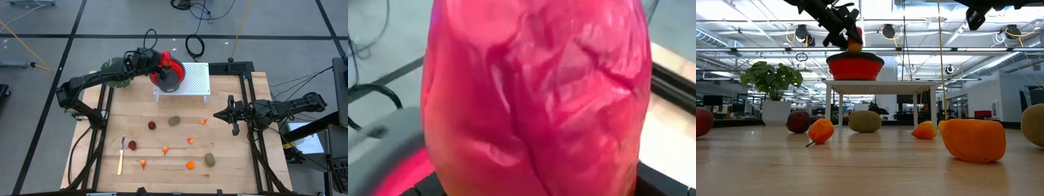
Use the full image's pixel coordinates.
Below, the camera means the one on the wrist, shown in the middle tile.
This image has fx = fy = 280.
In the camera on the hand, the elongated red-orange fruit @ (538,102) is how much up or down from the gripper center line? [metres]
Move 0.037 m up.
I need to line up with the elongated red-orange fruit @ (538,102). How far sideways? [metres]
It comes to 0.005 m left.
